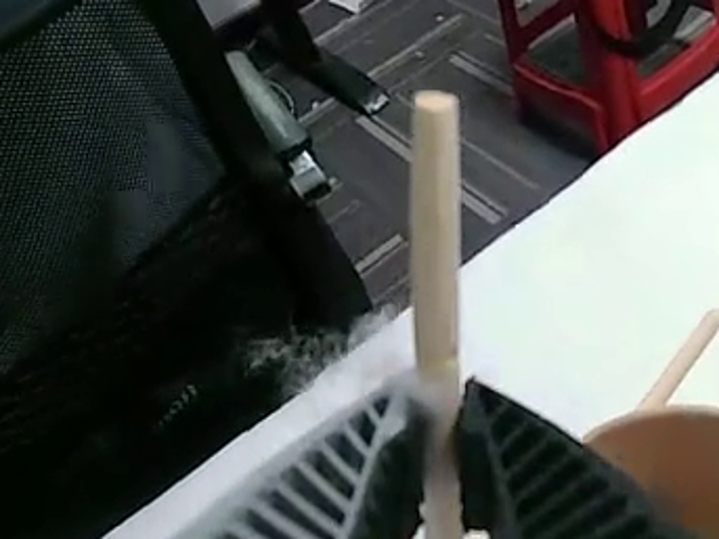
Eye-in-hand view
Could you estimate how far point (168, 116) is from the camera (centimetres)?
About 65.5 centimetres
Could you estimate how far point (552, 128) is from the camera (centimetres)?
About 169.9 centimetres
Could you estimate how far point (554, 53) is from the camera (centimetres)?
About 176.5 centimetres
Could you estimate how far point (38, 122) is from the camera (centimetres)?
About 60.8 centimetres
